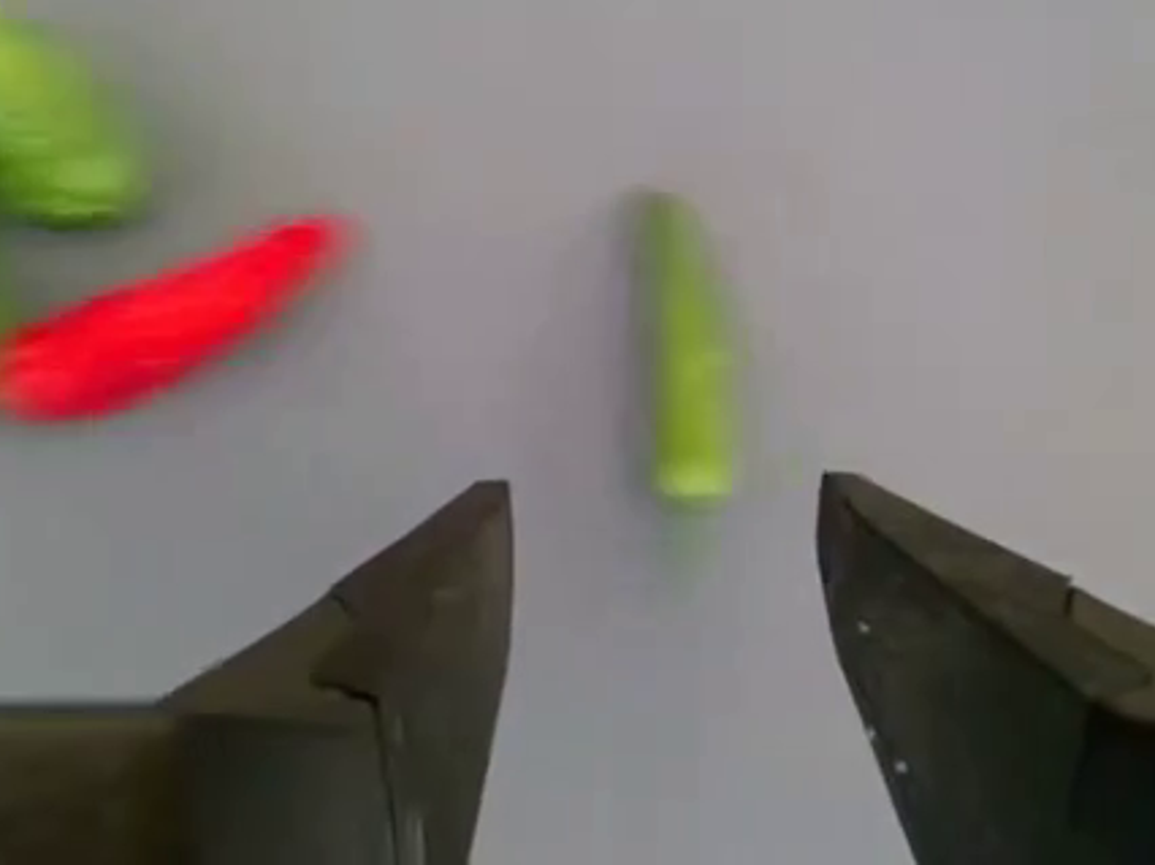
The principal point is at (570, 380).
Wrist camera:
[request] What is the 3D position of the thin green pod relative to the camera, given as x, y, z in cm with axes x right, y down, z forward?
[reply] [2.1, -0.5, 16.2]
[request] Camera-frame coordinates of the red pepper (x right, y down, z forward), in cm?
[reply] [-6.3, -0.8, 13.2]
